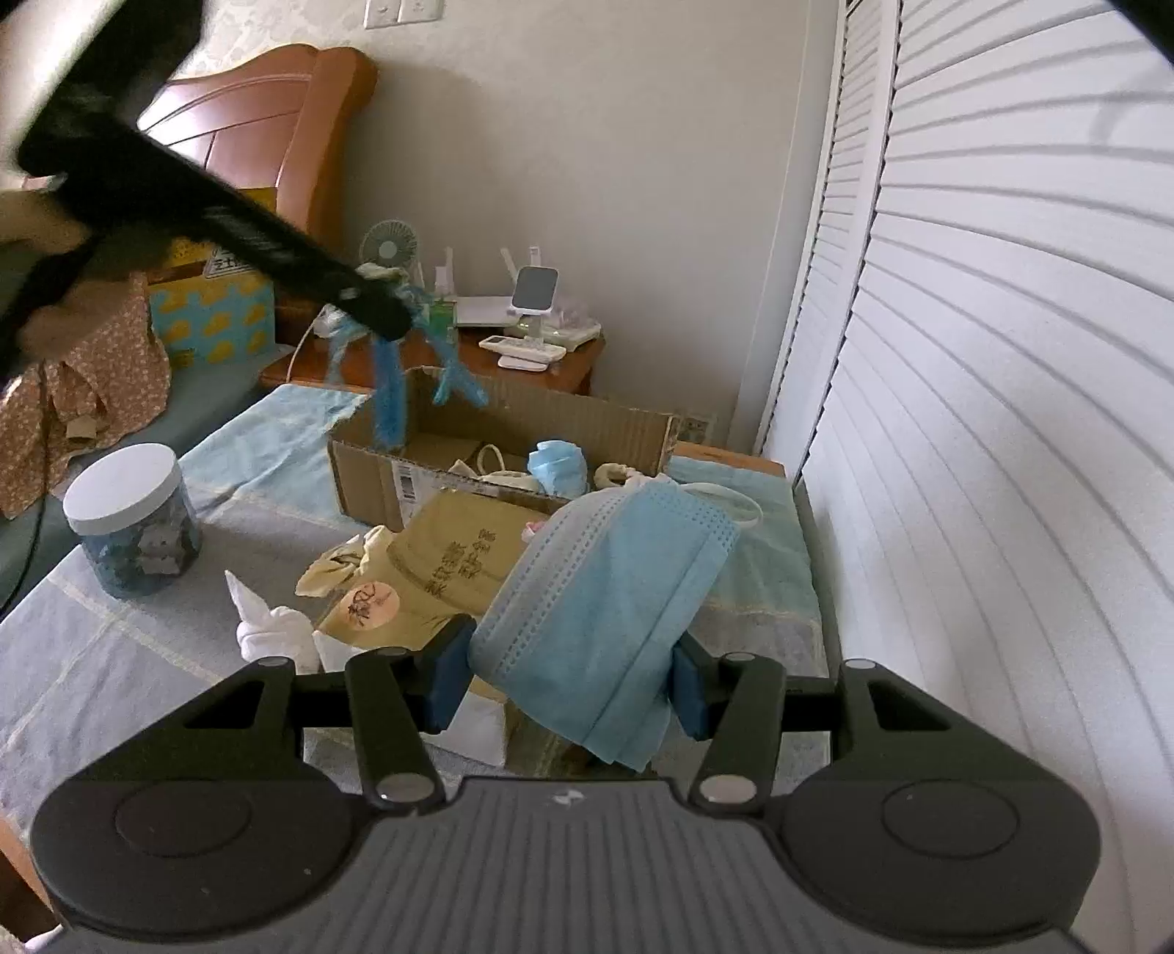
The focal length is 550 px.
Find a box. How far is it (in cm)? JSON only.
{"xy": [381, 485], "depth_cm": 35.4}
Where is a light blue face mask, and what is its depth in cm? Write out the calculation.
Location: (585, 624)
Edges: (521, 559), (682, 632)
Apparent span = √((682 - 521)² + (632 - 559)²) = 177 px
Actual span ≈ 4.2 cm
Distance from the camera = focal length × actual span / apparent span = 550 × 4.2 / 177 = 13.1 cm
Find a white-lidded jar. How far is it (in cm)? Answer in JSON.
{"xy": [128, 508], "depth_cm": 26.6}
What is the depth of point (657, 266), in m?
0.930
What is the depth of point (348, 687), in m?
0.082
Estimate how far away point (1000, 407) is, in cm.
19.1
